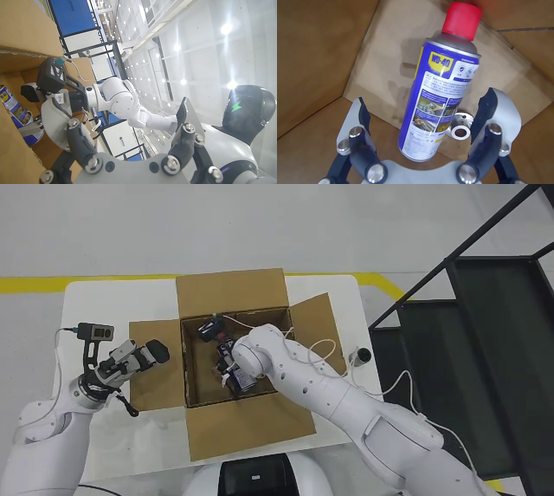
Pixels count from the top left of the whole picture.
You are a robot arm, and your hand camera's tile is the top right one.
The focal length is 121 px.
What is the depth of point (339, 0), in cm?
9.6
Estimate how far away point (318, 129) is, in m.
0.15
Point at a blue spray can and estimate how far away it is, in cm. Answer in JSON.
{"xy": [441, 83], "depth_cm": 11.5}
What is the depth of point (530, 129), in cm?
18.5
